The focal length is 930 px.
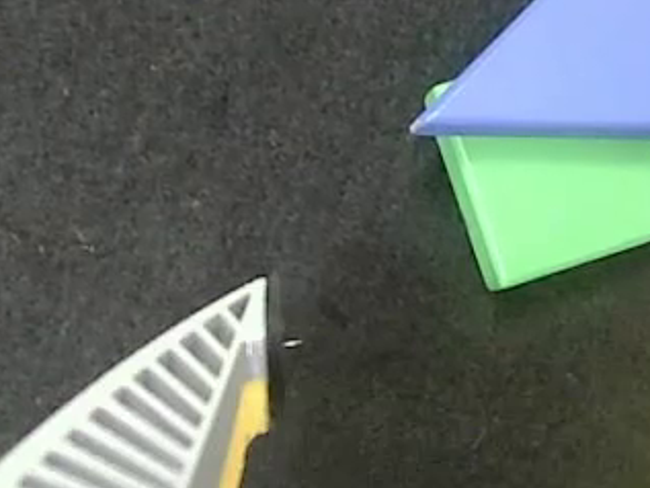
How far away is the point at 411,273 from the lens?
15.7 cm

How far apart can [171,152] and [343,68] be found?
0.033 m

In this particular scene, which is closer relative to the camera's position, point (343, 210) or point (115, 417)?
point (115, 417)

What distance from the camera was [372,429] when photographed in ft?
0.508

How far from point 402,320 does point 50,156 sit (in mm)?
64

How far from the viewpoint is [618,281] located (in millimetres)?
160

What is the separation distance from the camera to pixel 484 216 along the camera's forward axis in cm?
15.0

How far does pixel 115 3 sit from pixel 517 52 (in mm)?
68

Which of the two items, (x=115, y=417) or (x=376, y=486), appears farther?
(x=376, y=486)

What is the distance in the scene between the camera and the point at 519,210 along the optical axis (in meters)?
0.151

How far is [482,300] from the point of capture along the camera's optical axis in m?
0.158

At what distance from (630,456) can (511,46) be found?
7.1 cm

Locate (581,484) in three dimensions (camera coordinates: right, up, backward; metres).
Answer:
(0.042, -0.039, -0.158)

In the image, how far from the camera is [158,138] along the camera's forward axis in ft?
0.509

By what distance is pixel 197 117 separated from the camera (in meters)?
0.156

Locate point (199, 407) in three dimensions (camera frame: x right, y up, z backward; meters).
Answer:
(-0.014, -0.018, -0.105)

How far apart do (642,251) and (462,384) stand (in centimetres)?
3.9

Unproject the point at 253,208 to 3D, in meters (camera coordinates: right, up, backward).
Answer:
(-0.012, 0.006, -0.156)

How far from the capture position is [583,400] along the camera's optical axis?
0.158 metres
